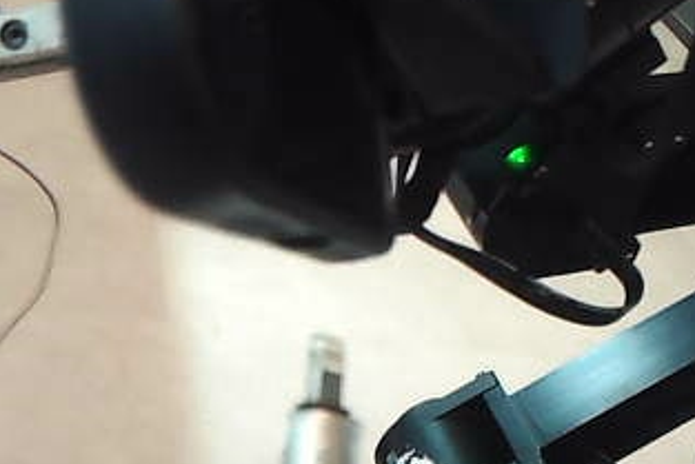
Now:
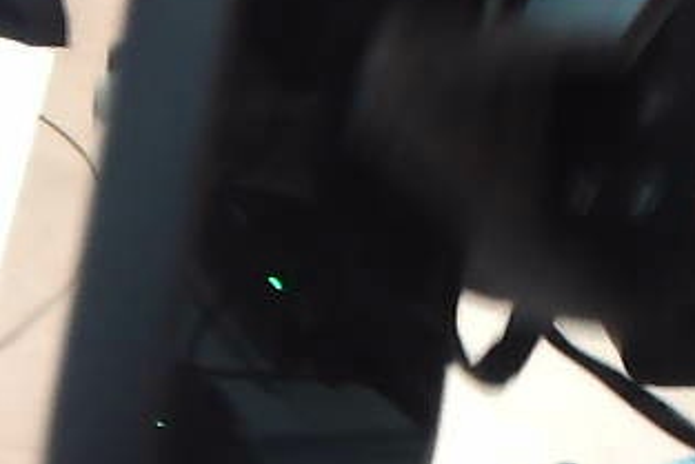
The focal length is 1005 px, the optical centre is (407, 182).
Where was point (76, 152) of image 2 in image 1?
[22, 171]
